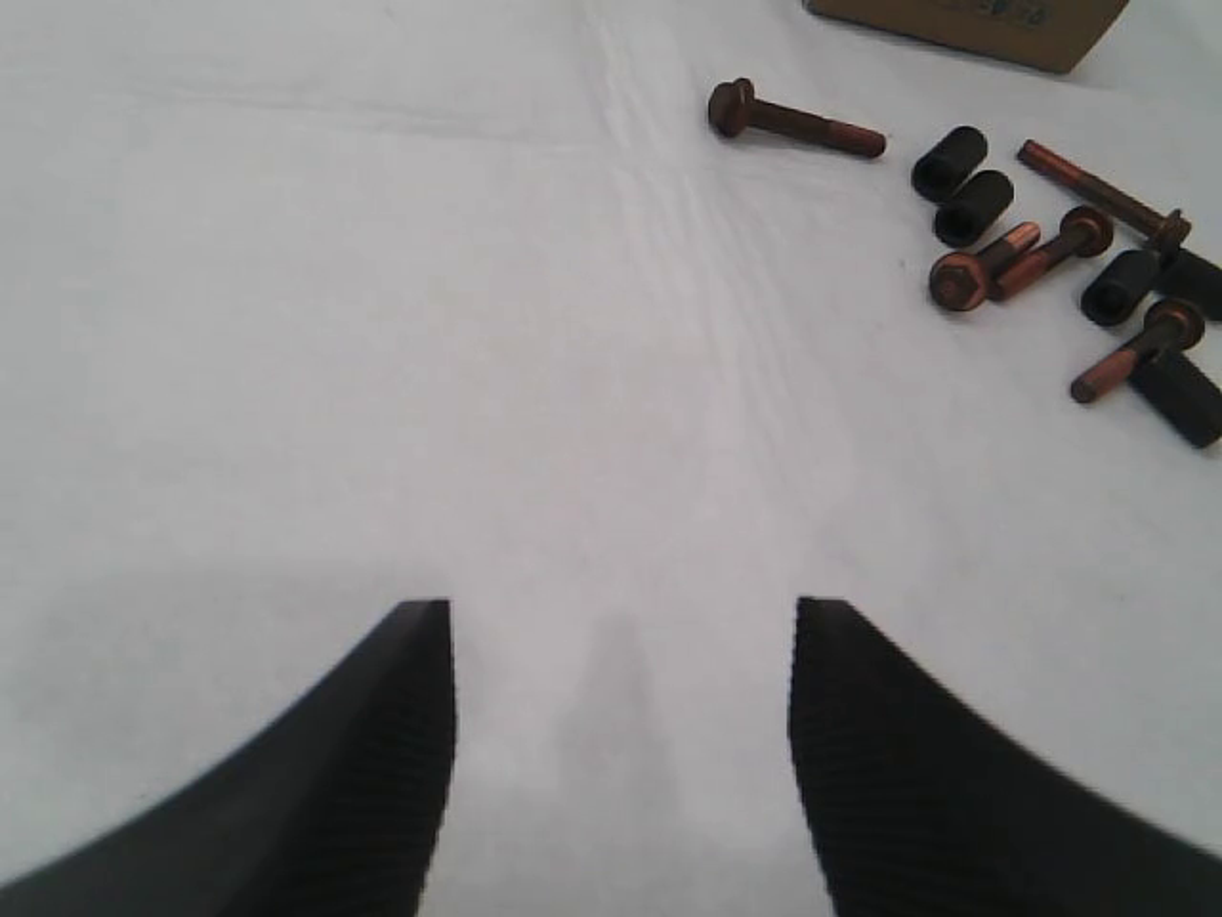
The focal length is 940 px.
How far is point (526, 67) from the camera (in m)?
0.33
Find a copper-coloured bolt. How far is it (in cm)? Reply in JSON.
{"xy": [1089, 230], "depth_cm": 36.5}
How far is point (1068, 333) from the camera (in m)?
0.34
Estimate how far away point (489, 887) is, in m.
0.18
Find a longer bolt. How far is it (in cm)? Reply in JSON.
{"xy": [1169, 230], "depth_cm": 38.2}
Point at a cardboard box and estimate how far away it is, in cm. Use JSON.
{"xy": [1037, 33], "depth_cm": 43.9}
